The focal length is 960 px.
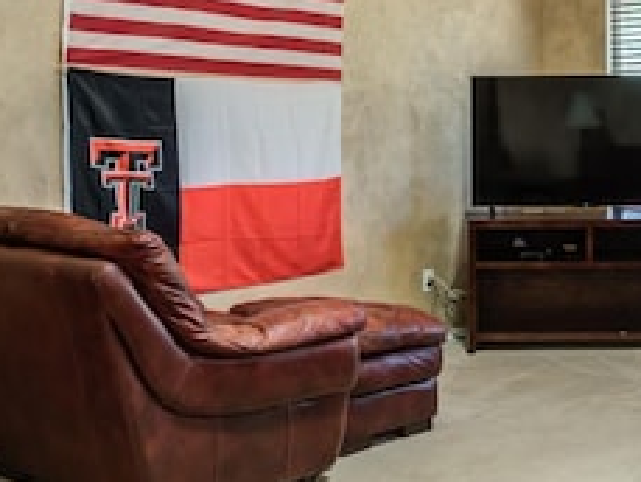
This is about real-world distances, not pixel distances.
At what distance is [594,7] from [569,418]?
2.99 metres

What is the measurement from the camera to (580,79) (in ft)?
17.0

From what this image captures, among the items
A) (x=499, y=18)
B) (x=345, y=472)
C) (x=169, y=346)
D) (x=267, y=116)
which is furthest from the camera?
(x=499, y=18)

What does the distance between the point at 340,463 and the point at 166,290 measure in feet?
3.59

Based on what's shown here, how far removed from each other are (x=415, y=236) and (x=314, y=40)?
129 cm

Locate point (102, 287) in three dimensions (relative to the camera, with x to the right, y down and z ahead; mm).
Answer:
(-581, 116, 2651)

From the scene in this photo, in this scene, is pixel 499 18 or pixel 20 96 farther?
pixel 499 18

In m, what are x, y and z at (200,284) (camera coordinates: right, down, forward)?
(-0.53, 0.18, 4.35)

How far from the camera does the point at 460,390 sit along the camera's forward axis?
4.44 meters

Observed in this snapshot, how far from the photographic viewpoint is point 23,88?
3716 millimetres

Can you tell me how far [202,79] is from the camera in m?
4.26

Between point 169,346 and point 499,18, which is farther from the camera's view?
point 499,18

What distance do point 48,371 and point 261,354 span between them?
63 centimetres

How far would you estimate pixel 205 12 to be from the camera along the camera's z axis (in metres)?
4.26

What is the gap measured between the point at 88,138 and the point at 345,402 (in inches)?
59.4

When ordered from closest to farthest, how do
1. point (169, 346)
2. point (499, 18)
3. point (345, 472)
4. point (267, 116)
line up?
point (169, 346)
point (345, 472)
point (267, 116)
point (499, 18)

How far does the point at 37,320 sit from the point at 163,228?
1.31m

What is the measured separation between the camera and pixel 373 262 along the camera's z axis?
5.15 meters

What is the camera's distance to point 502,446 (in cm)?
362

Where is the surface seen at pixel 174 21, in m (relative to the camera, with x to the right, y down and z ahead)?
(-0.63, -0.96, 4.14)

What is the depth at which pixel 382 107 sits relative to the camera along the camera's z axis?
509 cm

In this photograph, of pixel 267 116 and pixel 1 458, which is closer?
pixel 1 458

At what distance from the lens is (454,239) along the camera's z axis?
5.59 m
